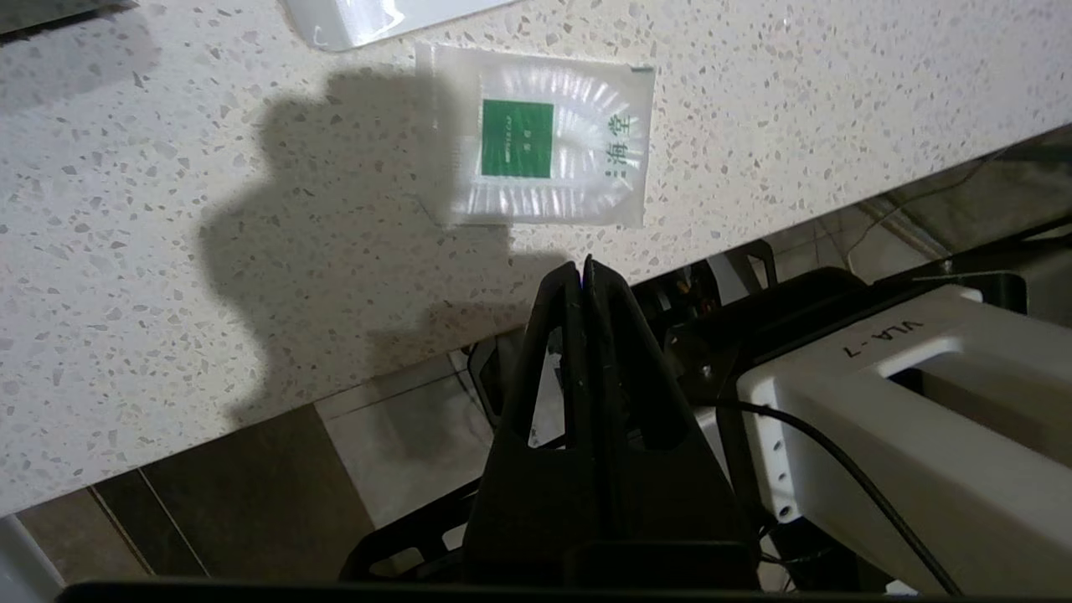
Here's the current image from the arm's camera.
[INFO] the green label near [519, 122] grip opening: 3cm
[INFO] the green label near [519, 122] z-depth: 22cm
